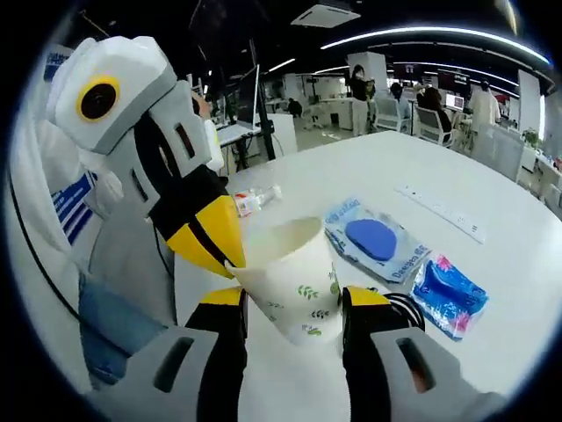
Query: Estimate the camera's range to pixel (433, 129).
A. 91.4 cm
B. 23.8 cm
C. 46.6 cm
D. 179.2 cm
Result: D
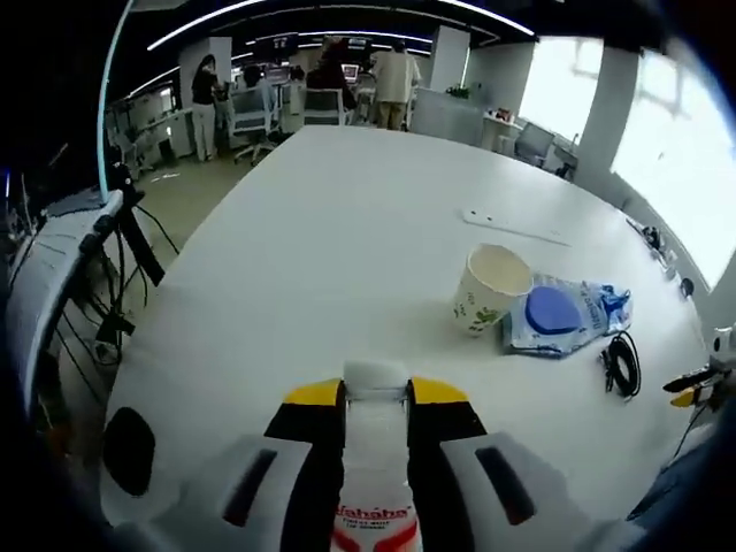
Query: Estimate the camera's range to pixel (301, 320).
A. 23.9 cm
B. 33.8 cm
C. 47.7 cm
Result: A
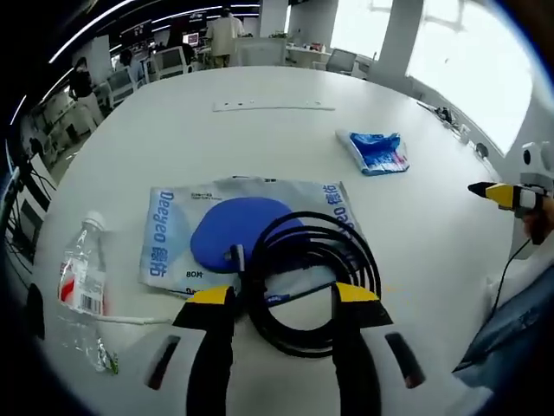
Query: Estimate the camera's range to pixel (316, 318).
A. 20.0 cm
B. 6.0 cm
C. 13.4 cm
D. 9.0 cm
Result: C
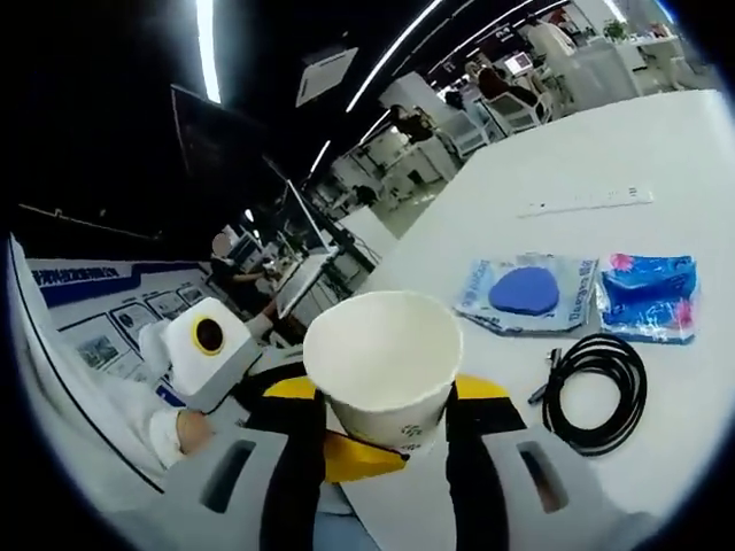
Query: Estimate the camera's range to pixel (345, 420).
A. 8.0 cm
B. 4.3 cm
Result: A
